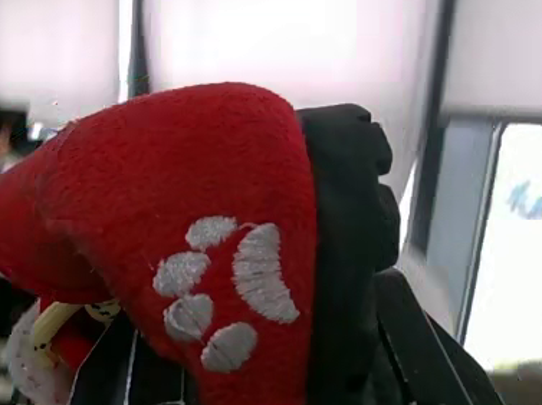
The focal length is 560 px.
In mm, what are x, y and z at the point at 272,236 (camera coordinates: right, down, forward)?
(0, 4, 61)

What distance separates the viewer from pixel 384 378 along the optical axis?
6.7 cm

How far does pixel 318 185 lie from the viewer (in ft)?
0.217

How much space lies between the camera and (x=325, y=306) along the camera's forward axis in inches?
2.50

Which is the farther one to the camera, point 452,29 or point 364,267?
point 452,29

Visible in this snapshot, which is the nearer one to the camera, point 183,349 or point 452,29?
point 183,349

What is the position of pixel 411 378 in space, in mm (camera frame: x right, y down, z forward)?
(16, 20, 64)

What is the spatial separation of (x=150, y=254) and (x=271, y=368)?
0.060 ft

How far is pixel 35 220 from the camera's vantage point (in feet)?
0.231

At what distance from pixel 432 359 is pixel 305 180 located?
2.6 cm

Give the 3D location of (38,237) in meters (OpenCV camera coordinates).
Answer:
(-0.030, 0.004, 0.071)

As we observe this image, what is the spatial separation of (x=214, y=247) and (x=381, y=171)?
25 mm

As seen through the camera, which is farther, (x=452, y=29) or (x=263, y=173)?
(x=452, y=29)

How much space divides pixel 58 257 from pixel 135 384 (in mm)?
21

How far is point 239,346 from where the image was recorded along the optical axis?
0.197 feet

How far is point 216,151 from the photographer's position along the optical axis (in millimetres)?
63

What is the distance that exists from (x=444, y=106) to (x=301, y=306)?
47.13 inches

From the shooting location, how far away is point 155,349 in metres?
0.063

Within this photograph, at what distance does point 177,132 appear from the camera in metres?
0.065

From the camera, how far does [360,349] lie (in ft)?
0.212
